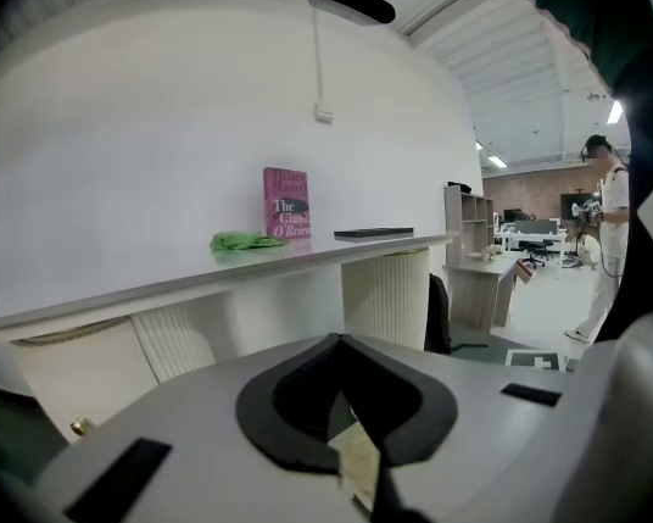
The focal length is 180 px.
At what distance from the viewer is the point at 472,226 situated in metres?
1.384

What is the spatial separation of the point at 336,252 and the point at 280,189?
379mm

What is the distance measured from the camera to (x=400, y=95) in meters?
0.916

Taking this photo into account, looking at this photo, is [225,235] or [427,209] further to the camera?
[427,209]

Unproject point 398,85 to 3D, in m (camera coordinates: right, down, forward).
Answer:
(0.502, -1.232, 0.909)

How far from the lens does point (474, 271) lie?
108.9 cm

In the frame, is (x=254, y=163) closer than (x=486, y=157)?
Yes

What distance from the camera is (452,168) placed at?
1213mm

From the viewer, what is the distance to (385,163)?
0.886 meters

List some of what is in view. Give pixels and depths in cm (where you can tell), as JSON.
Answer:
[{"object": "white worktop", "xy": [188, 283]}, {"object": "pink book", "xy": [286, 202], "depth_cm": 58.6}]

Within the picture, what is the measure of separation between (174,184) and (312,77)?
0.804 m

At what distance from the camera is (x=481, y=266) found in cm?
111.7

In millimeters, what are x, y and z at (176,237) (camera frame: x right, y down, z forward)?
(-514, -74, 530)

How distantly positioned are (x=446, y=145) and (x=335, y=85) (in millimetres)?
1056

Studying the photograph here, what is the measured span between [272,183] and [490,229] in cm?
197.6

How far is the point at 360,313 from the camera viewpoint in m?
0.521

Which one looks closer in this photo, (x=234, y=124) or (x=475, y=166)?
(x=234, y=124)

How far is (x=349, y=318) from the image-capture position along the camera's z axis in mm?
565
